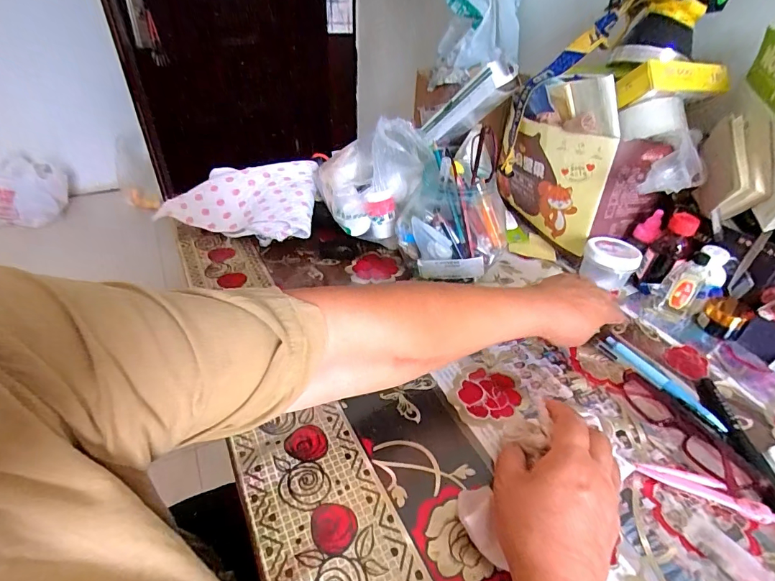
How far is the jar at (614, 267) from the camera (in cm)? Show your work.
Edges: (585, 243), (639, 267)
Actual size: about 7.9 cm
Size in pixels = sqrt((639 - 585)^2 + (267 - 243)^2) = 59 px
Focal length: about 410 px
Depth = focal length * actual size / size in pixels = 410 * 7.9 / 59 = 54.9 cm
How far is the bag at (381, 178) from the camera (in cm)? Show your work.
Edges: (400, 118), (348, 234)
Actual size: about 18.4 cm
Size in pixels = sqrt((400 - 348)^2 + (234 - 118)^2) = 127 px
Depth = focal length * actual size / size in pixels = 410 * 18.4 / 127 = 59.4 cm
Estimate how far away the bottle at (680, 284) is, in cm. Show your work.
Edges: (701, 252), (666, 312)
Actual size: about 8.4 cm
Size in pixels = sqrt((701 - 666)^2 + (312 - 252)^2) = 69 px
Depth = focal length * actual size / size in pixels = 410 * 8.4 / 69 = 49.9 cm
